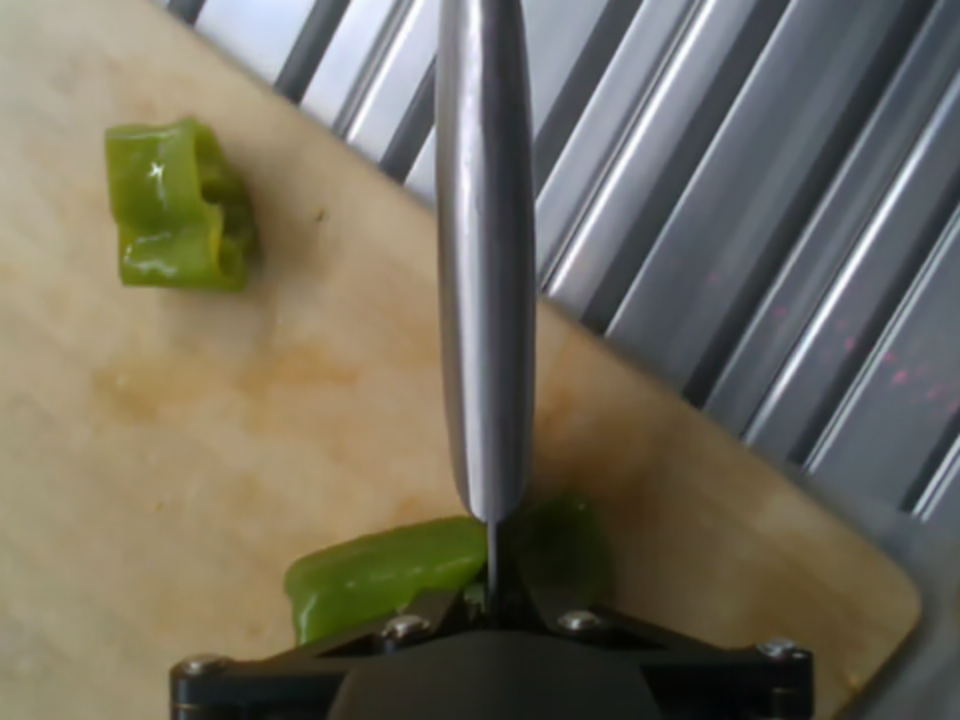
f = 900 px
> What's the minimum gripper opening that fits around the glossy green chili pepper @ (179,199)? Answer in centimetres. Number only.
3.5
